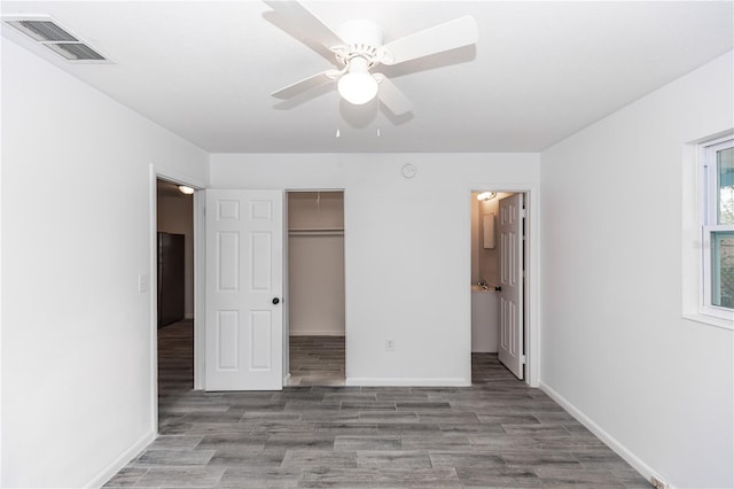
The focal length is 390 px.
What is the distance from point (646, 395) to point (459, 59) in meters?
2.36

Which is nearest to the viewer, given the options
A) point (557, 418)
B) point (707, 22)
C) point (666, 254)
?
point (707, 22)

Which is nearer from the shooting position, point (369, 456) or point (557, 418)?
point (369, 456)

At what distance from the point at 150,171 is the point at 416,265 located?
8.40 ft

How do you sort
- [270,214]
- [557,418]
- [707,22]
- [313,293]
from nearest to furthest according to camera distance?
[707,22]
[557,418]
[270,214]
[313,293]

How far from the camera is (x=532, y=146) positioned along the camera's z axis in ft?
12.5

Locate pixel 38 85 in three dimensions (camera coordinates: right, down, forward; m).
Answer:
(-1.66, -0.80, 1.96)

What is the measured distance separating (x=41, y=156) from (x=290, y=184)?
2.29 meters

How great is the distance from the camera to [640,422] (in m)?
2.52

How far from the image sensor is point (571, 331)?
11.1 ft

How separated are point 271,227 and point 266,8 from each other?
2.57m

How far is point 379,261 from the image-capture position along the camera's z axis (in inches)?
161

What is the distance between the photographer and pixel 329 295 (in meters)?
6.36

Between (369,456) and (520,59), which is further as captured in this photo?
(369,456)

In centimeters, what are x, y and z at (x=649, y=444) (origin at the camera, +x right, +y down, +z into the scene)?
(177, 125, 243)

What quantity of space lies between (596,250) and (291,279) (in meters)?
4.55

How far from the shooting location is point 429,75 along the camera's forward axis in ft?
7.10

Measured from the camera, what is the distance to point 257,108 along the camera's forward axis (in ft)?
8.89

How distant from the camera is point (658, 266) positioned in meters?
2.38

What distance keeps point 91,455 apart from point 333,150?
120 inches

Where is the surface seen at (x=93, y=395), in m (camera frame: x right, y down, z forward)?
(-1.66, 0.91, 2.35)

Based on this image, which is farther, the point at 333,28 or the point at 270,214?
the point at 270,214

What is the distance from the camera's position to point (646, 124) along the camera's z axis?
2.48 metres
